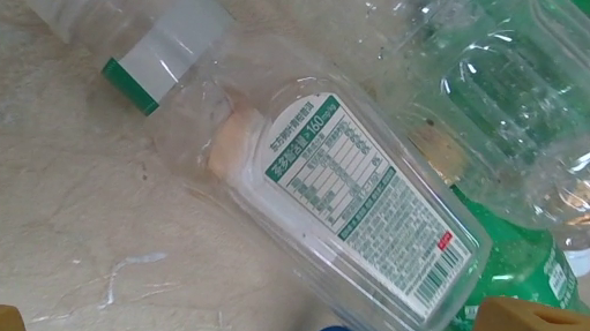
Between the green-edged label at (113, 72) and the green bottle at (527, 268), the object the gripper's fingertips would have to travel farther to reach is the green bottle.
Decreasing the gripper's distance from the green-and-white label at (323, 158) requires a lateral move to the right.
In image terms, the vertical direction the green bottle must move to reach the green-and-white label at (323, 158) is up.
